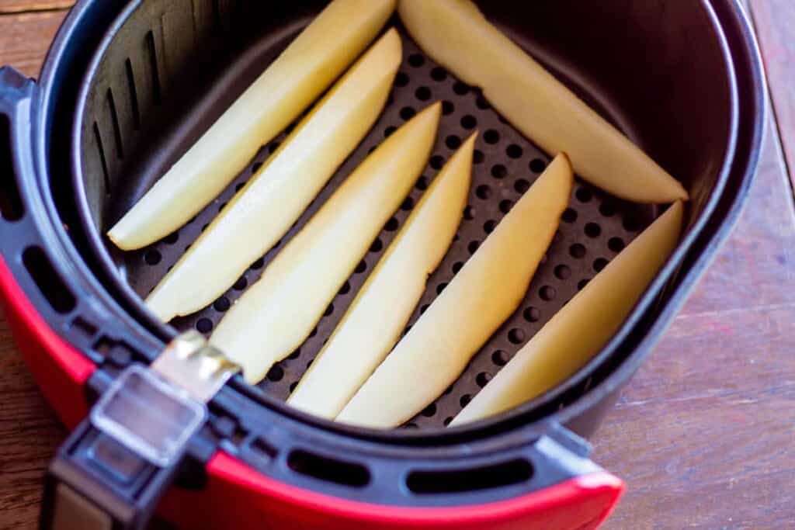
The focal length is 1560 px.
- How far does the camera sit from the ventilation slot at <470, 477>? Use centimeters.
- Maybe 38.1 centimeters.
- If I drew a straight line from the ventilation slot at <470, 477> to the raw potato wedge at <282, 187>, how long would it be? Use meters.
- Around 0.120 meters, point to point.
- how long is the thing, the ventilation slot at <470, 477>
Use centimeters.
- Maybe 3.1 centimeters.
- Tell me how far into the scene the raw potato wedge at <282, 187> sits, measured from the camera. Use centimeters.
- Its depth is about 45.9 centimeters.
